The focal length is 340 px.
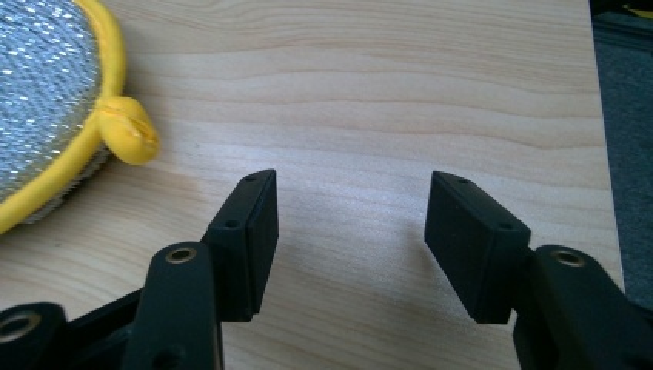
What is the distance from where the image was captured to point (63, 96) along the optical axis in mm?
110

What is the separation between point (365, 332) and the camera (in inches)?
4.06

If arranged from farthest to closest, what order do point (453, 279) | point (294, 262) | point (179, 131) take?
point (179, 131)
point (294, 262)
point (453, 279)

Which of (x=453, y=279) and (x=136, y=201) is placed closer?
(x=453, y=279)

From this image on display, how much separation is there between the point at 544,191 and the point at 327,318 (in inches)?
3.50

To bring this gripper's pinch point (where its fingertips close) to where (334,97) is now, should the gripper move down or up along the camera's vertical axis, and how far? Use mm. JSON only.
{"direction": "up", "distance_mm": 43}

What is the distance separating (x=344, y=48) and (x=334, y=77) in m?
0.018

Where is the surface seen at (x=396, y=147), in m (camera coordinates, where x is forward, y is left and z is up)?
(0.130, -0.027, 0.014)

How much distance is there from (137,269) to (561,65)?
18.7 centimetres

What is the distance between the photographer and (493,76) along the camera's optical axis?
0.467ft

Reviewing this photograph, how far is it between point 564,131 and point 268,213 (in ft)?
0.393

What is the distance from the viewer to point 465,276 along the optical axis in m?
0.078

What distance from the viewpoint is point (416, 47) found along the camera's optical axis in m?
0.151

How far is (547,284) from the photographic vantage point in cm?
5.9

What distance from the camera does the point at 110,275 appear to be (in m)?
0.113

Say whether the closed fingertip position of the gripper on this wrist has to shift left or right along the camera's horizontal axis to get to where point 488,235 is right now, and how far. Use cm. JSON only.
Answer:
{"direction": "right", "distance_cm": 2.5}

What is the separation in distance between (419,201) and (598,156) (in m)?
0.071

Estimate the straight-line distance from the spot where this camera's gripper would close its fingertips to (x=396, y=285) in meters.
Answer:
0.030

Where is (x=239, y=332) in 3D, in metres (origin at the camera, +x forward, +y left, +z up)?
(0.104, 0.027, -0.046)

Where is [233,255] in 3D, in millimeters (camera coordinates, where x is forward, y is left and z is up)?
(69, 19, -15)

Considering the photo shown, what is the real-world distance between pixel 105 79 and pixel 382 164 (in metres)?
0.103

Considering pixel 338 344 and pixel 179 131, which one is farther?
pixel 179 131

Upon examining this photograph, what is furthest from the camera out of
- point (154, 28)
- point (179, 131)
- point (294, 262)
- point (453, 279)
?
point (154, 28)

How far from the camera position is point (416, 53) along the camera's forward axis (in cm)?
14.9

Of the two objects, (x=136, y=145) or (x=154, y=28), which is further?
(x=154, y=28)

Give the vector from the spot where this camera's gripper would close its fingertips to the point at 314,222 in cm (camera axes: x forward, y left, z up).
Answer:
(0.6, 1.3, -0.7)

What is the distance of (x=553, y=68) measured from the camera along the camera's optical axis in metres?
0.143
